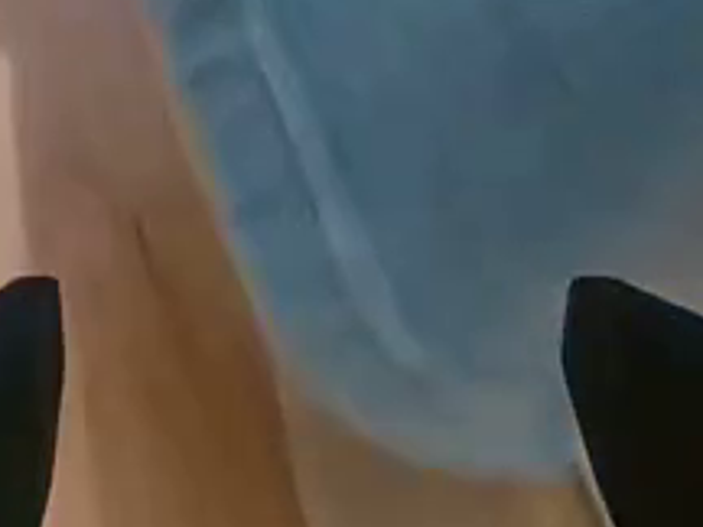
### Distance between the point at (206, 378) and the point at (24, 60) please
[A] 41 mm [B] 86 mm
B

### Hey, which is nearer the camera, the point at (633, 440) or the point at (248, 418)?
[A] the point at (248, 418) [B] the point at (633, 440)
B

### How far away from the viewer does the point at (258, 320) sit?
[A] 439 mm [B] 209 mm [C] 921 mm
B

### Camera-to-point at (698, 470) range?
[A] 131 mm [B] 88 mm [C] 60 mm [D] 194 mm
B

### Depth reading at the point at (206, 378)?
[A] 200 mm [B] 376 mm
A

